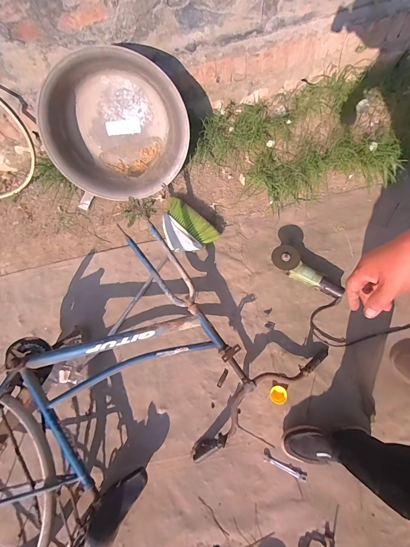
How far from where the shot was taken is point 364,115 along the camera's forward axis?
4.353 feet

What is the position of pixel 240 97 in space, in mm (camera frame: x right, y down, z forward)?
(178, -887, 1439)

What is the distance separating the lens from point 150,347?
45.88 inches

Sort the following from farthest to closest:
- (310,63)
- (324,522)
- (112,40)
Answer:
(310,63), (112,40), (324,522)

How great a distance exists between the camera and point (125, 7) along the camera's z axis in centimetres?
101.1

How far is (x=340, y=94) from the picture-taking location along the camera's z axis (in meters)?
1.323

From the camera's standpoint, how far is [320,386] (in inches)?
40.37

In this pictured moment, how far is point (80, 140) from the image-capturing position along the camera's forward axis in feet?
4.255

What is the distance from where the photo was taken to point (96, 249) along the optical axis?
4.231ft

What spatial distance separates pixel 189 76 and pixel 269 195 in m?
0.643

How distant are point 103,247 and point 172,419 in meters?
0.734

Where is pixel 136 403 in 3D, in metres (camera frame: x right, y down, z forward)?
(-0.240, 0.458, 1.090)

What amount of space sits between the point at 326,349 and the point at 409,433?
0.327 meters

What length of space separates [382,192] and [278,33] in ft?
2.597

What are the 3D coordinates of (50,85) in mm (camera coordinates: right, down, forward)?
(-592, -721, 1101)

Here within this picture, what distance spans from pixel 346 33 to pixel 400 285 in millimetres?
1340

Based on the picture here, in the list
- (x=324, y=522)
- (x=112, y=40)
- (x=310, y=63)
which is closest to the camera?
(x=324, y=522)

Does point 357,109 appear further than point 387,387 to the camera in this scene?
Yes

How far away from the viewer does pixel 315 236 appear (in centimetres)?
120.7

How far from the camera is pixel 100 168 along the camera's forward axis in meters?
1.378

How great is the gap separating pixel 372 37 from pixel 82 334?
5.633 feet

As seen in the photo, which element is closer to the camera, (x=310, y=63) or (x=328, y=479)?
(x=328, y=479)

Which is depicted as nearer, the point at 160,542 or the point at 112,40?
the point at 160,542
